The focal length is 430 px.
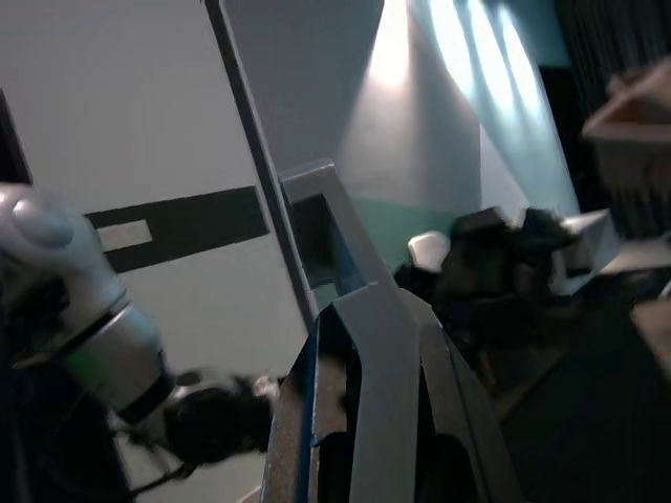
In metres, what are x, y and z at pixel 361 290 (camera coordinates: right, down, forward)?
(0.005, 0.008, 0.081)

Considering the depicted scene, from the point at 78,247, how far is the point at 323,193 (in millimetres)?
261

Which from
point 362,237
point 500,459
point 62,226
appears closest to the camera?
point 500,459

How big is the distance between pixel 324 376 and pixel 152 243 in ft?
3.783

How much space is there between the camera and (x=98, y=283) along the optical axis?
0.312 metres

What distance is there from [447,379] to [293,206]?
6.0 centimetres

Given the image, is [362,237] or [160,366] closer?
[362,237]

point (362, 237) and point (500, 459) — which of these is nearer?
point (500, 459)

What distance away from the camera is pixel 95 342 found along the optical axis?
12.20 inches

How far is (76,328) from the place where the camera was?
0.304 m

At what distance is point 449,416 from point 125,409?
34.0 centimetres

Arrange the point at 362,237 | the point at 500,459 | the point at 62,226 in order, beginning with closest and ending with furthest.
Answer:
the point at 500,459 → the point at 362,237 → the point at 62,226

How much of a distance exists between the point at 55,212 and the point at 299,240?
252mm

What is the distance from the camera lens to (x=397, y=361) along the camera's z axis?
0.232 ft

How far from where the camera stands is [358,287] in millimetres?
93

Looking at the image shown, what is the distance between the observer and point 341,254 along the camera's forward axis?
0.355ft

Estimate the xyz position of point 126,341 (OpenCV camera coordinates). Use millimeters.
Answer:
(-159, 71, 321)

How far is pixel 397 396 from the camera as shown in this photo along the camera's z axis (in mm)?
68

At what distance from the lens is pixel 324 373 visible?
7.3cm

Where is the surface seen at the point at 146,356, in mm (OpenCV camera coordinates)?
(-149, 86, 333)

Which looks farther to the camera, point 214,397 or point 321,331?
point 214,397

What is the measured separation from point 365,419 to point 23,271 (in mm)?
300

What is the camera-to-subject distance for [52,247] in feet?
0.937
